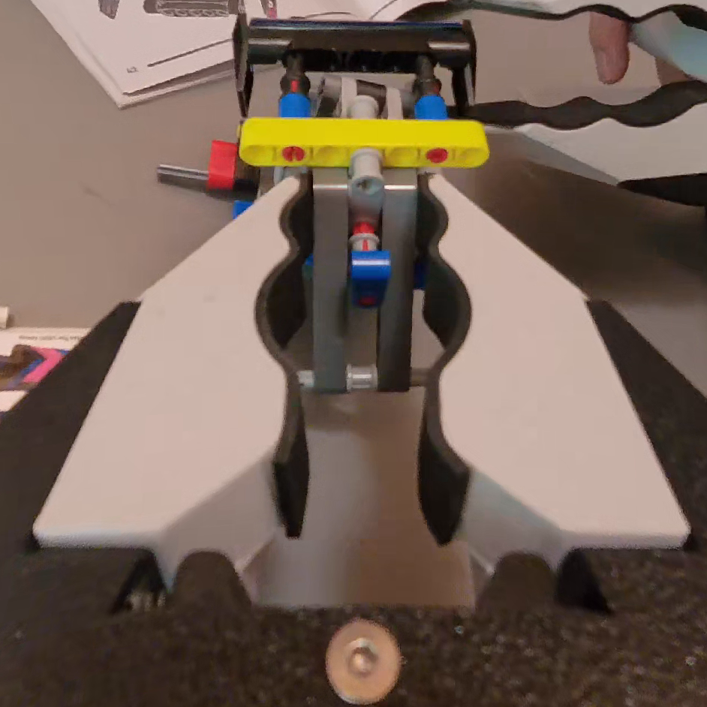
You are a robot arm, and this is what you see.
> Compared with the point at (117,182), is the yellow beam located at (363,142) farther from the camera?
no
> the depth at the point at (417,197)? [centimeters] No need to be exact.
13 cm
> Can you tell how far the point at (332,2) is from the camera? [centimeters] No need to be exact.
25 cm
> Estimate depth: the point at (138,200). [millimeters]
180 mm
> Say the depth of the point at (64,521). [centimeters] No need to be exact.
7 cm
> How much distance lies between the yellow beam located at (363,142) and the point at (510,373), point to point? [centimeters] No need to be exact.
7 cm
